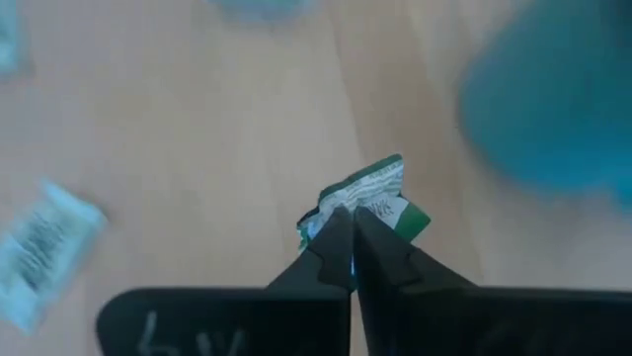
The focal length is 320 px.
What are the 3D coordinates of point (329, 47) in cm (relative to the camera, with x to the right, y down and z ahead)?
(0.8, -7.2, 18.0)

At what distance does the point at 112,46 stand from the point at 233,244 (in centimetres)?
12.6

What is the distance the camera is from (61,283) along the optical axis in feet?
0.464

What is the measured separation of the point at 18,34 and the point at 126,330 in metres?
0.212

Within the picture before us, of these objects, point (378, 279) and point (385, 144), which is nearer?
point (378, 279)

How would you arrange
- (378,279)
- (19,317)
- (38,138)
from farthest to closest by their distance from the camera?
(38,138), (19,317), (378,279)

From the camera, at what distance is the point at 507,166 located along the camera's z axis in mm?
163

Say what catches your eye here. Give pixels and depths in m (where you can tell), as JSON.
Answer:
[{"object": "Stevia packet", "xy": [370, 198], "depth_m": 0.104}, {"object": "mug", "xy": [553, 99]}]

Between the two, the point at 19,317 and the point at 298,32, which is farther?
the point at 298,32

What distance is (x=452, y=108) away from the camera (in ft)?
0.580

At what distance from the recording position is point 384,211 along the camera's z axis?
0.104m

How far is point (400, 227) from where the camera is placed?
4.11 inches

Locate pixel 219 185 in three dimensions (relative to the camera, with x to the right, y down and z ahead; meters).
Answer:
(-0.046, 0.004, 0.157)

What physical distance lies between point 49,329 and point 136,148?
0.086m

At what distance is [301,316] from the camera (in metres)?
0.034

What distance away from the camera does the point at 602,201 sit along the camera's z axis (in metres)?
0.169

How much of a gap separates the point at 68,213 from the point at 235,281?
0.272ft

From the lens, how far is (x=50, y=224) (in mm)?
145
